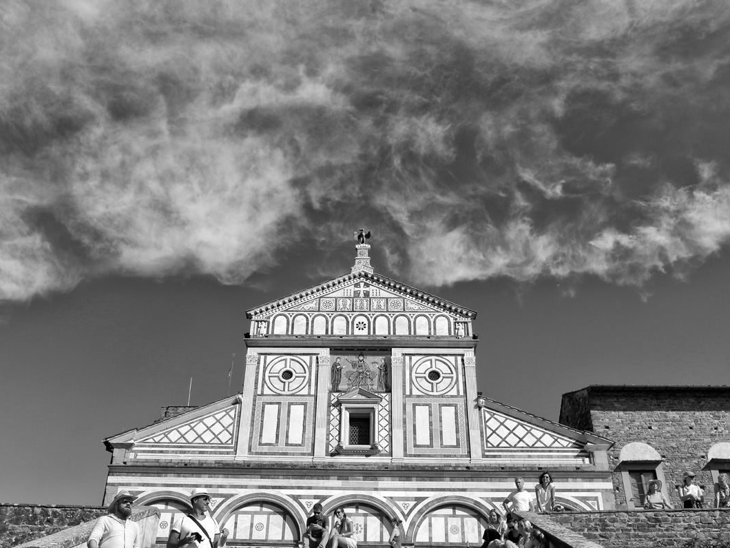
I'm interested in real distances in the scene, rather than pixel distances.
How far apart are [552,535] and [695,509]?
13.7ft

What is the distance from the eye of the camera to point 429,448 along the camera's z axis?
71.6 ft

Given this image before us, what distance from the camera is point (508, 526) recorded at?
35.5 feet

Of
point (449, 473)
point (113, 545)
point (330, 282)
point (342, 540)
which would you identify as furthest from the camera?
point (330, 282)

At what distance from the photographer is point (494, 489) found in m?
20.9

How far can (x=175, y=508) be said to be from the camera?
68.1 ft

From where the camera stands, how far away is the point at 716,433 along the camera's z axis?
23.5m

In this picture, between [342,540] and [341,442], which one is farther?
[341,442]

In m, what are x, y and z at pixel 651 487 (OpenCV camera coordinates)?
(9.47, 7.07, 21.25)

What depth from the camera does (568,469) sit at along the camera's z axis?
2132cm

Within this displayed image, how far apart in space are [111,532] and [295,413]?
622 inches

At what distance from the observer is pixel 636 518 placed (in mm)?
12869

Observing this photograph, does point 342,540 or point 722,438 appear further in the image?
point 722,438

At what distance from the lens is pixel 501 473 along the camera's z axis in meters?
21.2

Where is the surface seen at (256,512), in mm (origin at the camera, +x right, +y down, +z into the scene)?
(-3519, 7733, 20548)

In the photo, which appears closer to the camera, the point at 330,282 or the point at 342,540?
the point at 342,540

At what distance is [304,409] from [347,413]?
1.56 metres

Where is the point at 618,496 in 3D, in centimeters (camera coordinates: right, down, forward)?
(883, 778, 2243)

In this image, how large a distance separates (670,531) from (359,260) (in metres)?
16.7

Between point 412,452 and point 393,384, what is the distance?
2581 mm

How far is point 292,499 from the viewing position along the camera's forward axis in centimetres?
2071

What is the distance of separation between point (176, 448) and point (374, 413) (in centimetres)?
696

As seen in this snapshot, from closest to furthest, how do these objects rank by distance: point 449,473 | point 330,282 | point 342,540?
point 342,540 → point 449,473 → point 330,282
